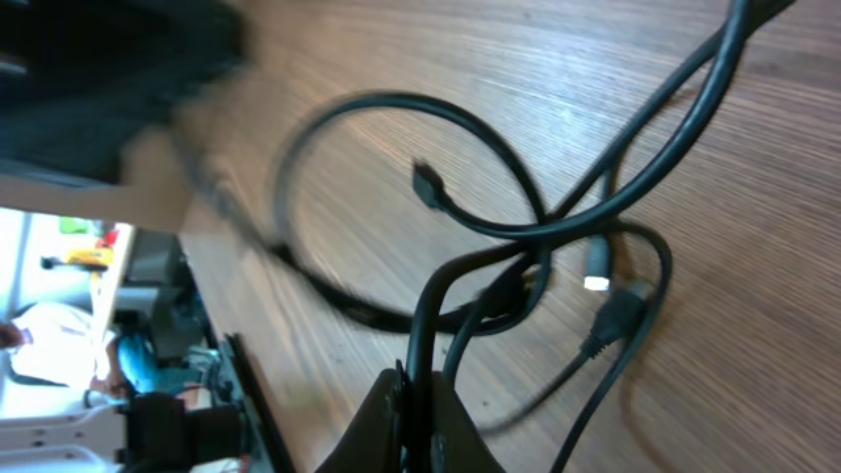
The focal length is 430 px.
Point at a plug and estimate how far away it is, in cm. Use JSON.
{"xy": [620, 314], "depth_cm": 23.4}
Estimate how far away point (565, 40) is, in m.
0.293
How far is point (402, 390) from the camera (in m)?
0.086
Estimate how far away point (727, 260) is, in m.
0.212
